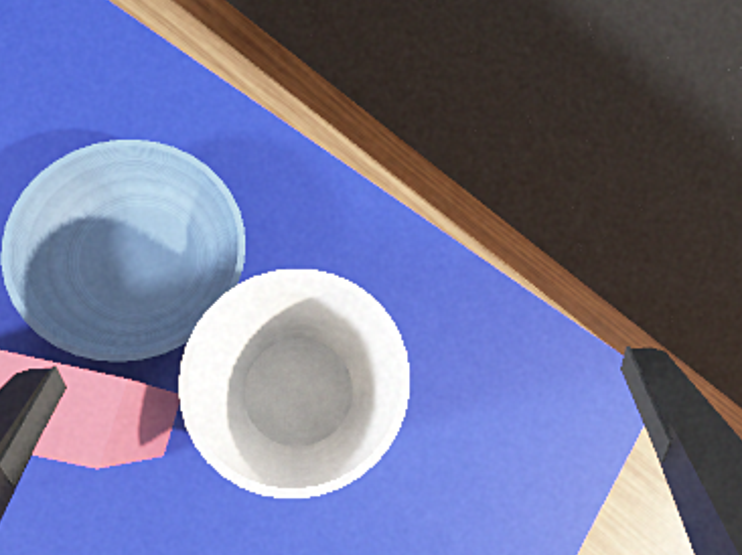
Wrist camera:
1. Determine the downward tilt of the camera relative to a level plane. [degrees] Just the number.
75
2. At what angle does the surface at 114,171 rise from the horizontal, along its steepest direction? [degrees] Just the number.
50
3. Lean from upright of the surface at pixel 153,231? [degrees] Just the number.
90
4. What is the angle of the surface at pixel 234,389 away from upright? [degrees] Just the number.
10
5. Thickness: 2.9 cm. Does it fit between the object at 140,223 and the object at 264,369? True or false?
False.
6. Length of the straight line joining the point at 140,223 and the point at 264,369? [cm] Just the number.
9.0
